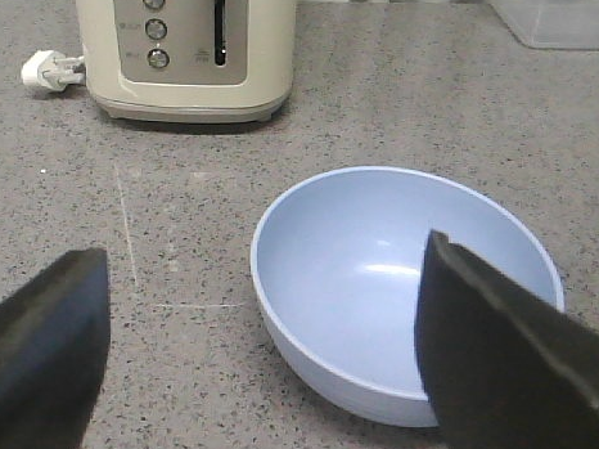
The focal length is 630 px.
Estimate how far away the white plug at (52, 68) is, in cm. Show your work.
Real size ~ 3.0 cm
Endpoints: (52, 50), (52, 90)
Apparent size = 90 - 50 = 40 px
Distance from the camera = focal length * real size / apparent size = 630 * 3.0 / 40 = 47.2 cm
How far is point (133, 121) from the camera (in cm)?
46.3
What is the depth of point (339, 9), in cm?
64.3
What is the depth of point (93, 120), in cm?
46.4
